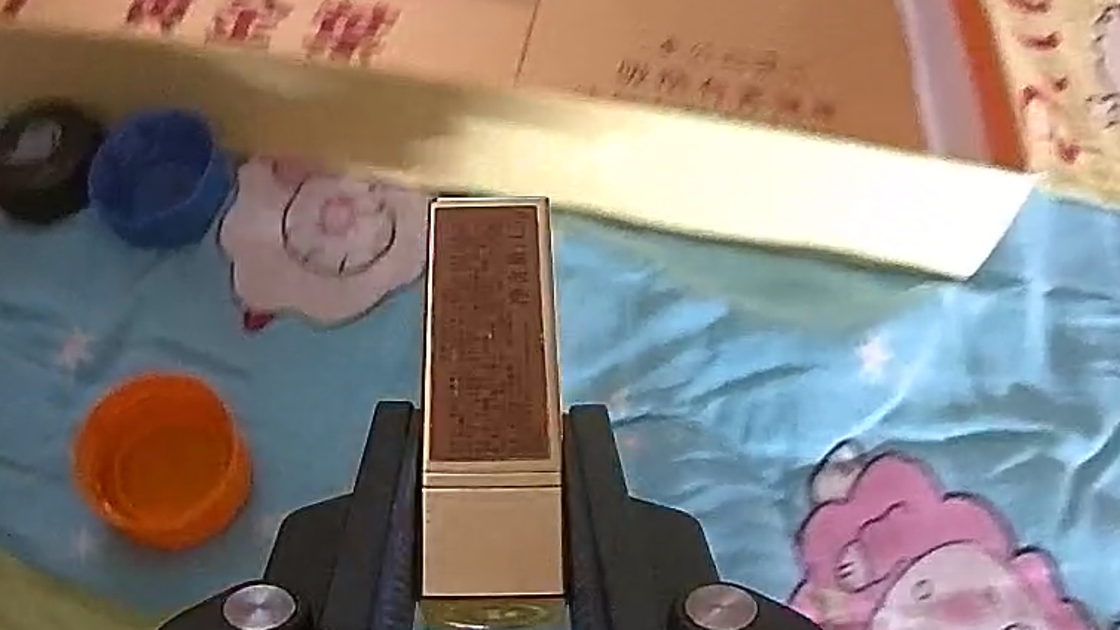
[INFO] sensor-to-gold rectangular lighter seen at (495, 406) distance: 11.2cm
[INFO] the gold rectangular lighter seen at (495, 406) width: 1.7cm
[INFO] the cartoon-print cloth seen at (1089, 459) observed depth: 15.4cm
